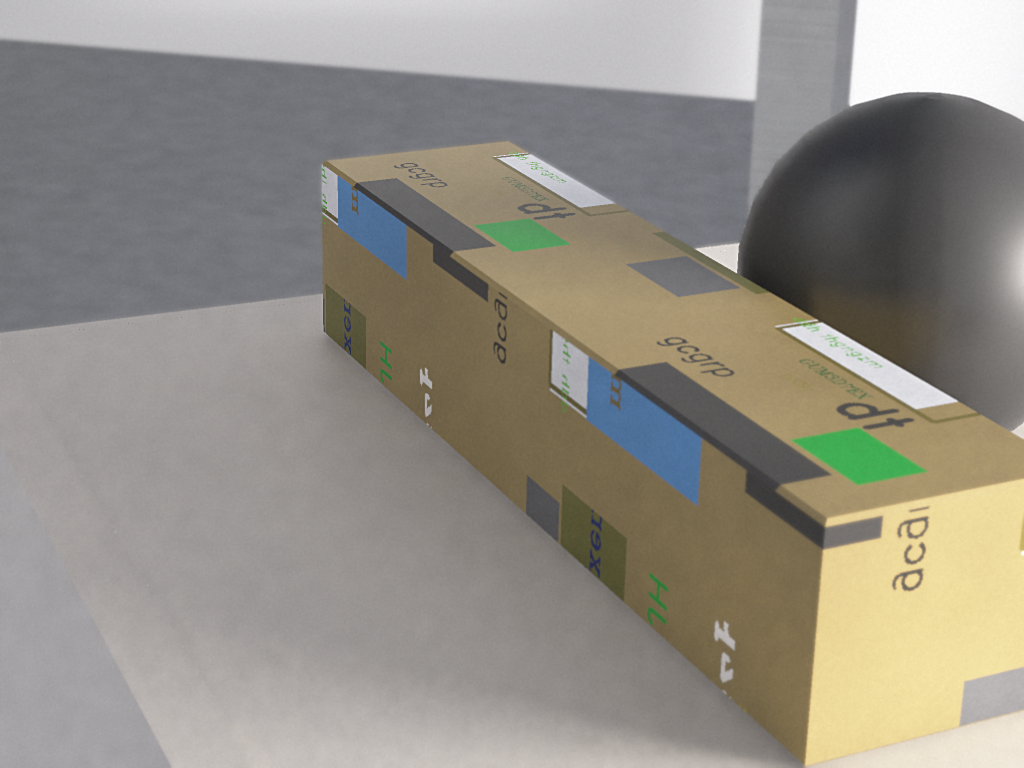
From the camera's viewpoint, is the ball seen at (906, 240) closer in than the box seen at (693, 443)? Nope
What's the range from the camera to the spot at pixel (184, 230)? The camera is separated from the spot at pixel (184, 230) by 408.4 cm.
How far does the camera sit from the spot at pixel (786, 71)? The spot at pixel (786, 71) has a depth from the camera of 367.1 cm.
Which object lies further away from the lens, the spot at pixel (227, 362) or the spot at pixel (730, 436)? From the camera's viewpoint, the farther of the spot at pixel (227, 362) and the spot at pixel (730, 436) is the spot at pixel (227, 362).
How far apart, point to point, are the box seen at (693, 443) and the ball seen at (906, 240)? Measured point to point, the box seen at (693, 443) and the ball seen at (906, 240) are 7.2 cm apart.
